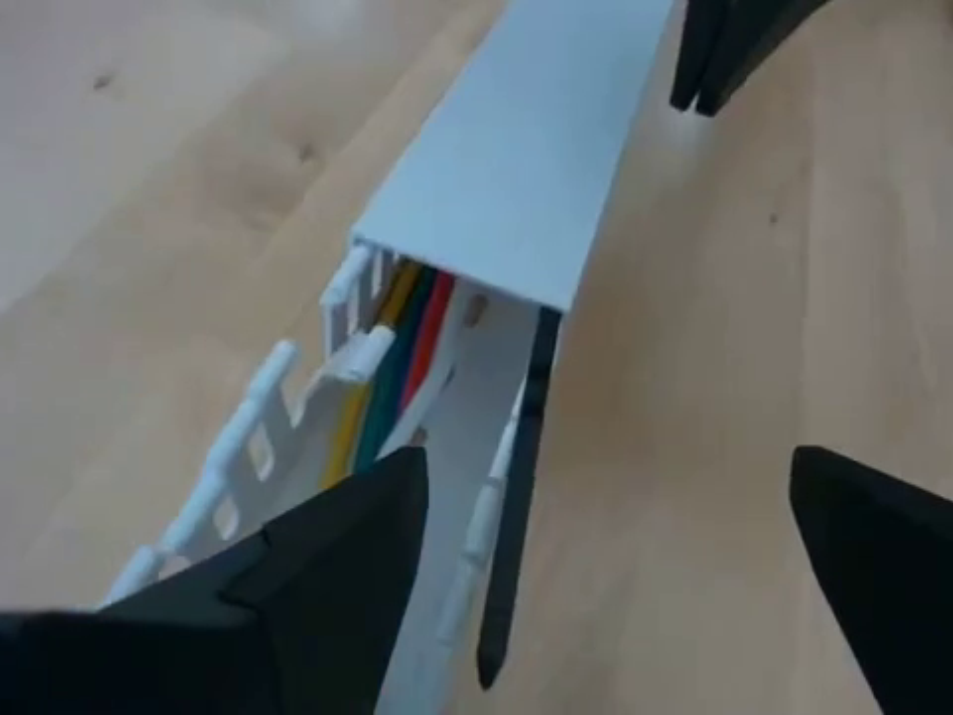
Input: Is the ziptie located at x=515, y=495 less than 1.8 inches away from the gripper tips or not? Write 1 for yes and 0 for no.
Output: 1
